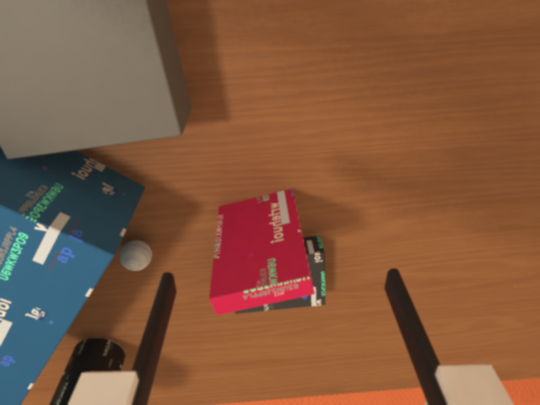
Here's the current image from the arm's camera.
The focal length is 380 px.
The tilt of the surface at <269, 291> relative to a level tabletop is 1 degree.
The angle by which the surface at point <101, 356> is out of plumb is 0 degrees.
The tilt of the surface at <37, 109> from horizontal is 0 degrees.
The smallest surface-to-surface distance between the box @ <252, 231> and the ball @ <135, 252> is 0.069 m.
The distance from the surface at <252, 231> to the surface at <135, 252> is 0.110 m.
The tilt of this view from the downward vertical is 32 degrees.
